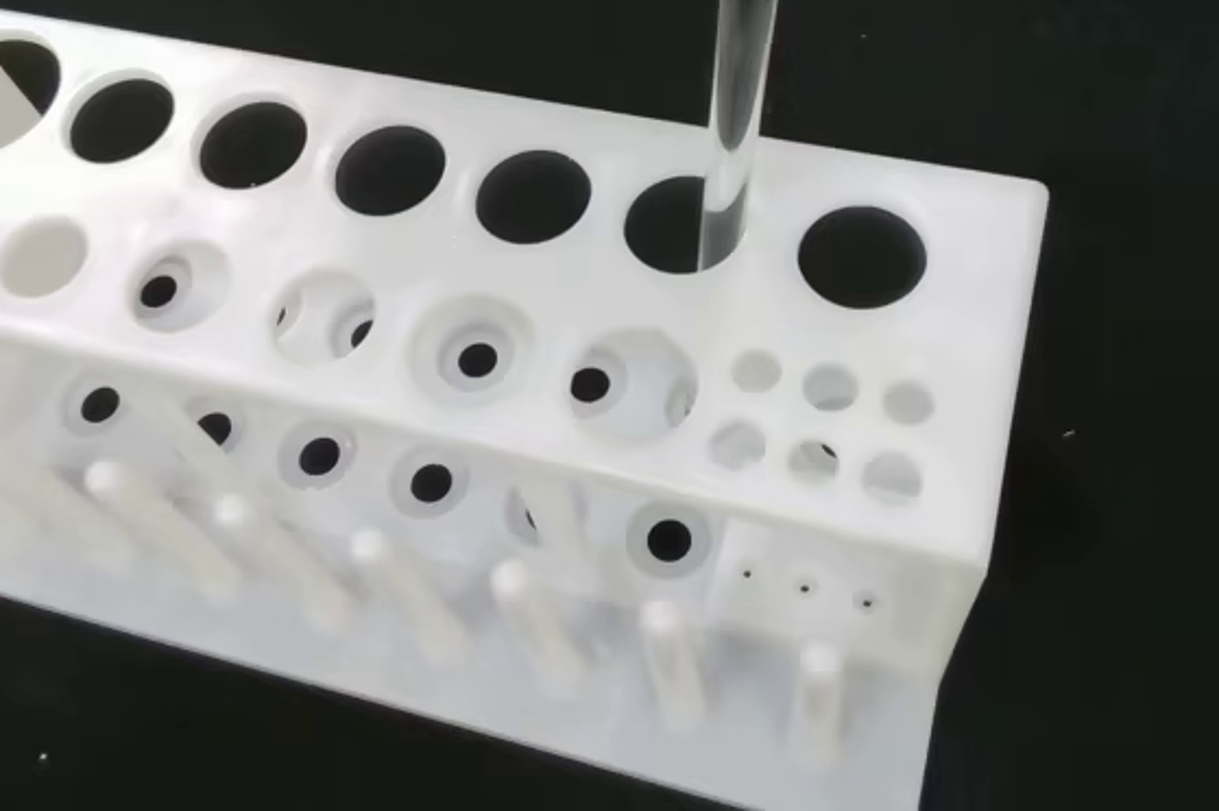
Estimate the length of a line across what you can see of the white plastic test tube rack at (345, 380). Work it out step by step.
Actual size ≈ 13.1 cm
Edge pixels: (378, 700), (478, 95)
Apparent size = √((478 - 378)² + (700 - 95)²) = 613 px
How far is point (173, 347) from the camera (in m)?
0.234
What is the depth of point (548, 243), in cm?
23.6
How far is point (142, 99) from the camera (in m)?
0.274
